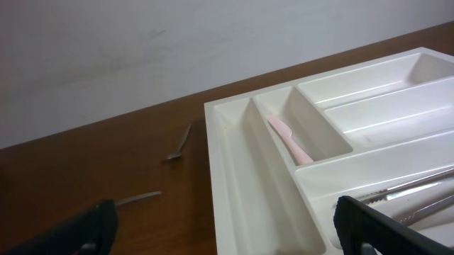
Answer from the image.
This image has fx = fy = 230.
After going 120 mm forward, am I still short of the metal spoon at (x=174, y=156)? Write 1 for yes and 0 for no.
1
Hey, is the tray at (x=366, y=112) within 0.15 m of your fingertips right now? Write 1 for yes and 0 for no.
0
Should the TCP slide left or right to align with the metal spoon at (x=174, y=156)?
left
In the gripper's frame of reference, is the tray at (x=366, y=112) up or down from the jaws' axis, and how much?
67 mm down
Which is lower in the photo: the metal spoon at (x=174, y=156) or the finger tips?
the finger tips
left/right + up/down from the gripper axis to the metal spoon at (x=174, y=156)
96 mm to the left / 154 mm down
